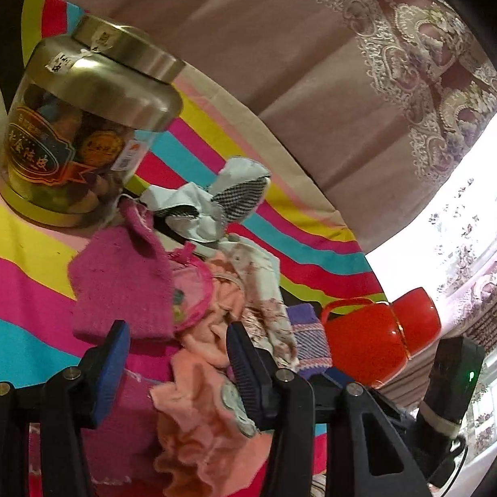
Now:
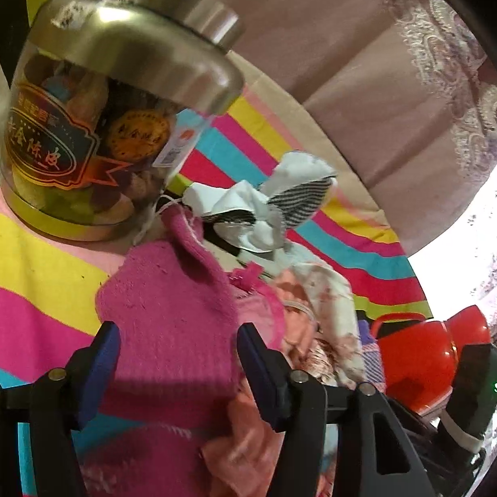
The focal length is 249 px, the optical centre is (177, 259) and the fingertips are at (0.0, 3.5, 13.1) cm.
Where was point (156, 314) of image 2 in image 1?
[111, 279]
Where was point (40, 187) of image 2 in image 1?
[30, 183]
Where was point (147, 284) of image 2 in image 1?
[106, 257]
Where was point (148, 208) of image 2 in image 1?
[110, 203]
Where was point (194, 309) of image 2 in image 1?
[141, 275]
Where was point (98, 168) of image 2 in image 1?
[73, 170]
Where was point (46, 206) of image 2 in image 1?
[32, 198]
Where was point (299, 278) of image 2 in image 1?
[227, 255]
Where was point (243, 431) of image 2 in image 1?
[183, 375]
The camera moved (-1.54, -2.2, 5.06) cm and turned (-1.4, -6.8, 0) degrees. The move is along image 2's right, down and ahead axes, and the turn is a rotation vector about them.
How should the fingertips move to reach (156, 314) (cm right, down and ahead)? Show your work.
Same point in image 1: (111, 279)
Lens distortion: small
Corrected for the turn = (111, 279) rotated by (1.4, 6.8, 0) degrees = (142, 272)
Parallax in y = 272 - 314 = -42 px
Pixels from centre = 272 - 259 = 13 px
Depth = (focal length * move down - pixels from centre * move ahead) / parallax = (249 * (-2.2) - 13 * 5.06) / (-42) = (-547.8 - 65.78) / (-42) = -613.58 / (-42) = 14.6 cm
Right of the camera = (x - centre x) * depth / focal length = (156 - 177) * 14.6 / 249 = -1.2 cm
Down from the camera = (y - centre y) * depth / focal length = (314 - 259) * 14.6 / 249 = 3.2 cm
Offset = (right, down, depth) - fingertips = (-1.2, 3.2, 14.6) - (0.0, 3.5, 13.1) = (-1.2, -0.3, 1.5) cm
Would the fingertips close on that exact spot? no
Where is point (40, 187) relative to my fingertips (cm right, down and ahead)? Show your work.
Same point in image 1: (30, 183)
Lens distortion: too large to triangulate
Depth by eye: about 12.4 cm
Right of the camera: about -7.9 cm
Down from the camera: about -4.1 cm
Offset = (right, down, depth) - fingertips = (-7.9, -4.1, 12.4) - (0.0, 3.5, 13.1) = (-7.9, -7.6, -0.7) cm
Would the fingertips close on that exact spot? no
